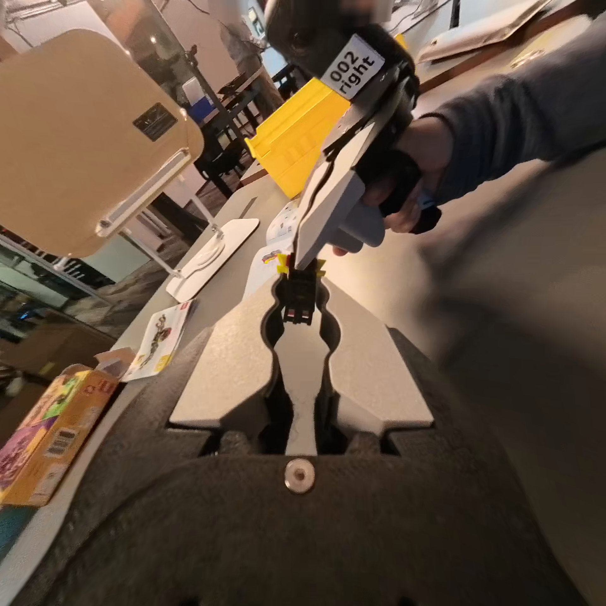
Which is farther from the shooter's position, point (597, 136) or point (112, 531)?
point (597, 136)

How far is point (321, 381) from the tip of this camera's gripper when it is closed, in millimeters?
102

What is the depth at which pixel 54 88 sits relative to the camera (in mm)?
381

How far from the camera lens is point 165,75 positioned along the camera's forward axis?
4673mm

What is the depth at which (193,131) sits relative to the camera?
485 millimetres

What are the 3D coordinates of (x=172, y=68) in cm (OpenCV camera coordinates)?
(-249.3, -449.9, 486.7)

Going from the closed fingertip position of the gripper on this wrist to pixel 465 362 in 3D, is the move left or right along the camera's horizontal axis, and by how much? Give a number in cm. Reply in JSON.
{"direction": "right", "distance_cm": 10.6}

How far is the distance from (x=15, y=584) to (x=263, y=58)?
562.8cm

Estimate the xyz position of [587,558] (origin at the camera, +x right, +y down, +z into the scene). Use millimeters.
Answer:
(113, 101, 101)

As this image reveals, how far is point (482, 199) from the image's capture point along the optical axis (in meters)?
0.24

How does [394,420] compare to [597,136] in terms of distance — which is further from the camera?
[597,136]

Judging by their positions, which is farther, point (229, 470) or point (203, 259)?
point (203, 259)

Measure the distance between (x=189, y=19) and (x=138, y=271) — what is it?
15.070 ft

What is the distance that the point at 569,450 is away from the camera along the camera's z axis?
0.12 meters

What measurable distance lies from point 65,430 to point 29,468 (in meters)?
0.04

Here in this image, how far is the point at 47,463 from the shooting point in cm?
31.7

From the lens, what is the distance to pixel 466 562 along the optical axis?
0.04 m

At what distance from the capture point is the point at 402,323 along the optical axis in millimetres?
208

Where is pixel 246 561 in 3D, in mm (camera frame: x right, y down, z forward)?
(-9, 41, 40)

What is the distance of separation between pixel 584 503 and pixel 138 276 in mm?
4461

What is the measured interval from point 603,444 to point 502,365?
1.95 inches

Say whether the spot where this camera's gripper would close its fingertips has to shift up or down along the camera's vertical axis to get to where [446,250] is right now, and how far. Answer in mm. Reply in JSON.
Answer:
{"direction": "up", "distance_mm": 32}

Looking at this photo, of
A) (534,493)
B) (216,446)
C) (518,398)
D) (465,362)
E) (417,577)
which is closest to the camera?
(417,577)

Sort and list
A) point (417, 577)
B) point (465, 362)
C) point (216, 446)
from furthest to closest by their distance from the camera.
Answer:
point (465, 362) > point (216, 446) > point (417, 577)

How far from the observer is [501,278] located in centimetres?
18.7

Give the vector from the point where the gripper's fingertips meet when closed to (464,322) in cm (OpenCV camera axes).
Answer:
(11.5, 2.9, 2.9)

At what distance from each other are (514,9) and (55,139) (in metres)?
0.75
